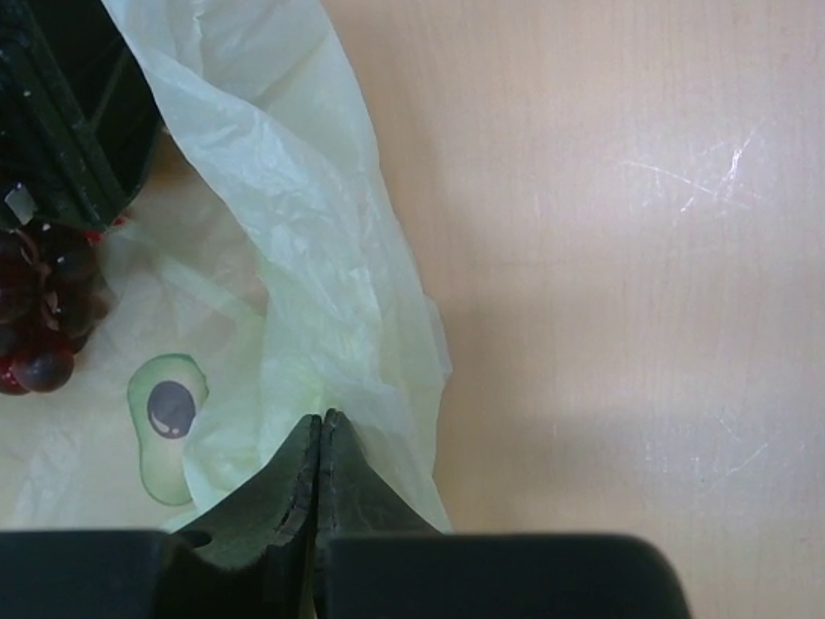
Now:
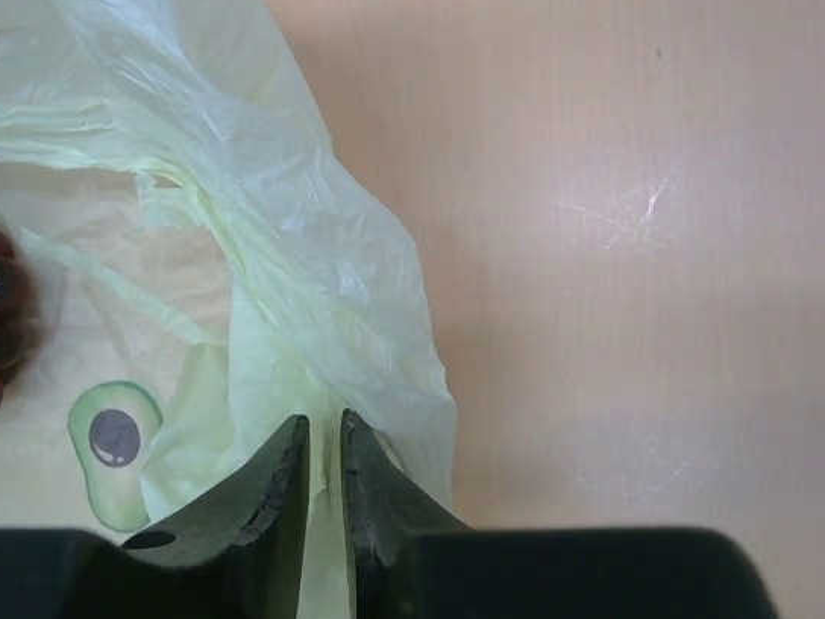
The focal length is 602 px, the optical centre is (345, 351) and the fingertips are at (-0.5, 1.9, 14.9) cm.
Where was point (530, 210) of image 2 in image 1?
[597, 170]
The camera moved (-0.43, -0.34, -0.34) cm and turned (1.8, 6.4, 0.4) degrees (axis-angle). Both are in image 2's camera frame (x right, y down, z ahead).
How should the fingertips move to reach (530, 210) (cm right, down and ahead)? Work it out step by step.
In image 1: (597, 170)
Lens distortion: small
Without the rotation = (597, 170) rotated by (-1.8, -6.4, -0.4) degrees = (518, 196)
Disparity in y = 196 - 210 = -14 px
Pixels from centre = 196 - 351 = -155 px
Depth = (focal length * move down - pixels from centre * move ahead) / disparity = (602 * (-0.34) - (-155) * (-0.34)) / (-14) = (-204.68 - 52.7) / (-14) = -257.38 / (-14) = 18.4 cm
Right of the camera = (x - centre x) * depth / focal length = (530 - 345) * 18.4 / 602 = 5.7 cm
Down from the camera = (y - centre y) * depth / focal length = (210 - 351) * 18.4 / 602 = -4.3 cm
From the fingertips = (right, down, depth) - fingertips = (5.7, -4.3, 18.4) - (-0.5, 1.9, 14.9) = (6.2, -6.2, 3.5) cm
Between the fingers? no
